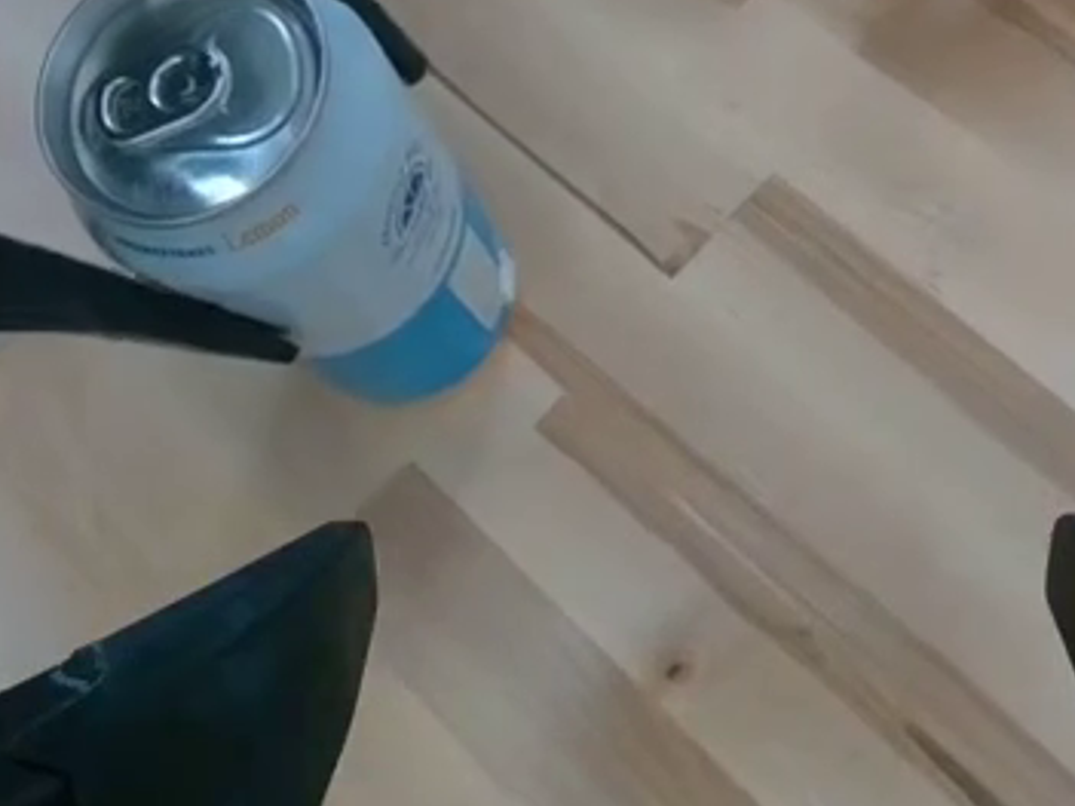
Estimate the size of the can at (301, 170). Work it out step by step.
True span ≈ 12.4 cm
Opposite edges: (55, 36), (513, 285)
Span in pixels = √((513 − 55)² + (285 − 36)²) = 521 px
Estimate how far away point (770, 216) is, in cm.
28.6
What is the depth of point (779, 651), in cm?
26.0
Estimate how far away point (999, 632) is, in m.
0.255
